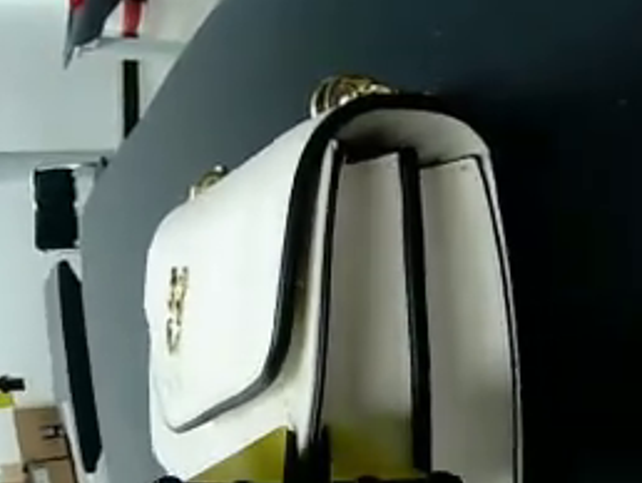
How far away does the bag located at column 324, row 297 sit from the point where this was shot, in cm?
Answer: 11.2 centimetres, roughly.
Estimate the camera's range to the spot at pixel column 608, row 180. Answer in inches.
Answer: The spot at pixel column 608, row 180 sits about 4.8 inches away.
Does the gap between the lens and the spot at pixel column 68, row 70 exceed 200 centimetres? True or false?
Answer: True.
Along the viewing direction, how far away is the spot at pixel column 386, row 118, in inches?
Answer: Roughly 4.8 inches.
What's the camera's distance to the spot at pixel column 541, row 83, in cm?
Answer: The spot at pixel column 541, row 83 sits about 13.8 centimetres away.
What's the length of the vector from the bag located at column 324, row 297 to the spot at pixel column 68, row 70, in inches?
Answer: About 146.8 inches.
